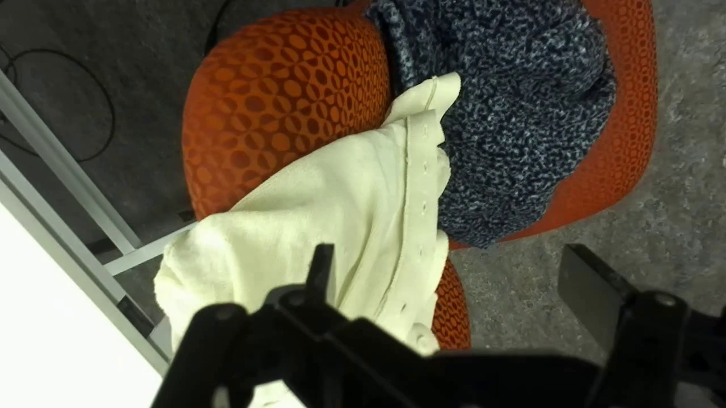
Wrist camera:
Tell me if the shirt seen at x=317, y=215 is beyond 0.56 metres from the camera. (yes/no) No.
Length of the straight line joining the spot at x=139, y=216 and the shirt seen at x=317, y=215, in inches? 53.4
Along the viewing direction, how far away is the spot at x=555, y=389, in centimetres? 8.5
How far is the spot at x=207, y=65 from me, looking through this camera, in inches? 11.5
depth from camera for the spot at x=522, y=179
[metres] 0.606
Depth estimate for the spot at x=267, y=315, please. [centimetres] 11.6
